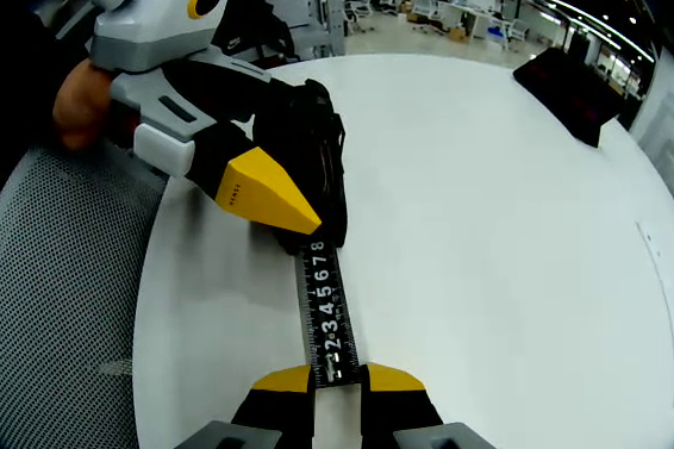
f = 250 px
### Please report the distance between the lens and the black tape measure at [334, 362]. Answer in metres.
around 0.108 m

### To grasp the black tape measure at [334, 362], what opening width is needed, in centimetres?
around 2.1 cm

